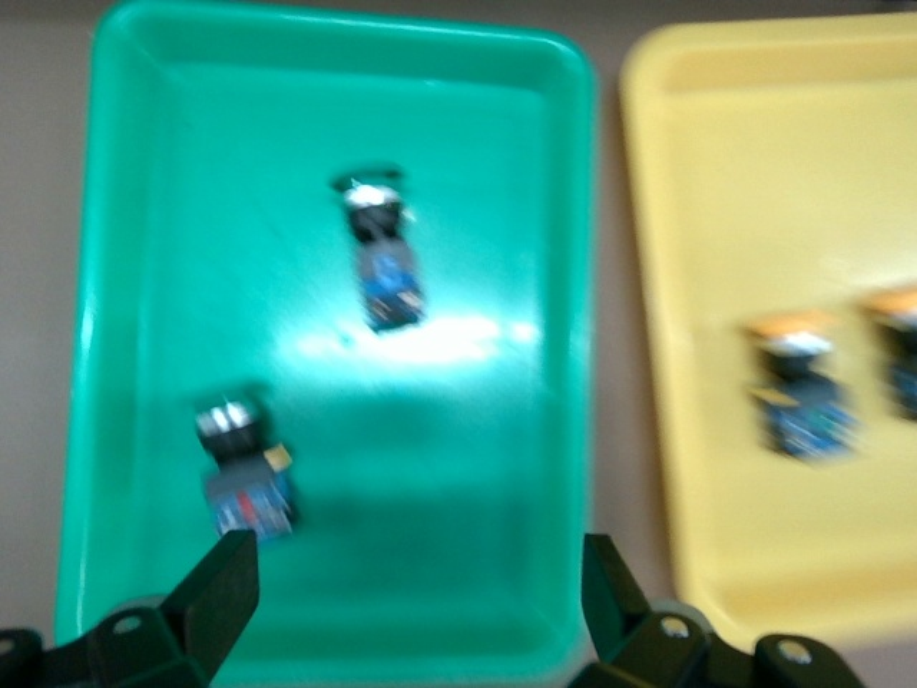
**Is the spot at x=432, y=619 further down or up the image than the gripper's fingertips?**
In the image, the spot at x=432, y=619 appears further down.

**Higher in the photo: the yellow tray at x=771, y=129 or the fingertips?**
In the photo, the yellow tray at x=771, y=129 appears higher than the fingertips.

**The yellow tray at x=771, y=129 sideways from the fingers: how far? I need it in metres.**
0.196 metres right.

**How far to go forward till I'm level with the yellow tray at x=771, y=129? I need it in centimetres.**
It's 18.2 centimetres.

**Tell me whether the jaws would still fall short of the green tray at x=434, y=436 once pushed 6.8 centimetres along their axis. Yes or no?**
yes

